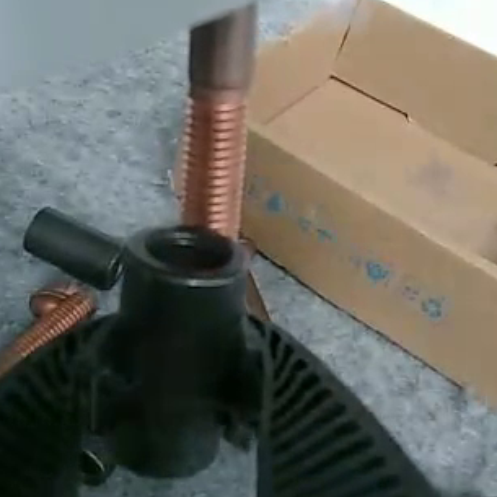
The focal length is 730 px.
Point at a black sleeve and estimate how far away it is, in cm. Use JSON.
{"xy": [175, 346], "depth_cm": 10.5}
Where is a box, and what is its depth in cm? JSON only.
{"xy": [439, 209], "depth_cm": 33.4}
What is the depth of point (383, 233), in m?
0.249
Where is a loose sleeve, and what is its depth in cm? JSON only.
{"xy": [72, 245], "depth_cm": 25.3}
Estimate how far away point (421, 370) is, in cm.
26.4
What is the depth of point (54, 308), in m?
0.225
